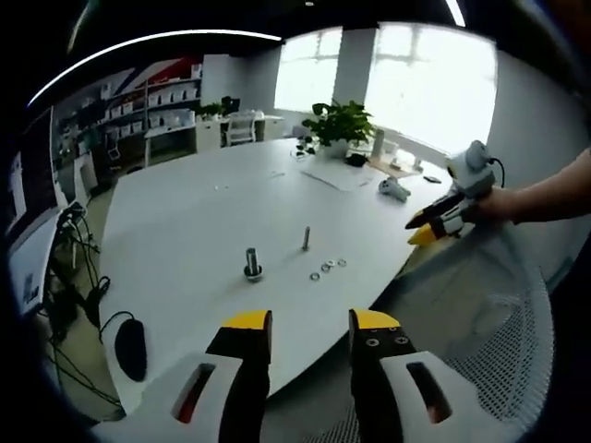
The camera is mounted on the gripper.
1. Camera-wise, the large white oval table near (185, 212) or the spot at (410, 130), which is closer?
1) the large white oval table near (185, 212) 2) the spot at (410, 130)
1) the large white oval table near (185, 212)
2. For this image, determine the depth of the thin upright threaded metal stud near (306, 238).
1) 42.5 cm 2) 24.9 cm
1) 42.5 cm
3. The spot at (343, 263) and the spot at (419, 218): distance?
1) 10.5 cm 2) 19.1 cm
2) 19.1 cm
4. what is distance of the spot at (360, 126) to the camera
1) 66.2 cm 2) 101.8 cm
2) 101.8 cm
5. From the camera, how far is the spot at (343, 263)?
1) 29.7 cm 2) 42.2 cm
2) 42.2 cm
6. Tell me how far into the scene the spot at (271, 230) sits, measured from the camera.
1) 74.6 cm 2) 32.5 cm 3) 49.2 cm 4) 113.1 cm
3) 49.2 cm
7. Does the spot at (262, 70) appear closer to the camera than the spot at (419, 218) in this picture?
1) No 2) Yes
1) No
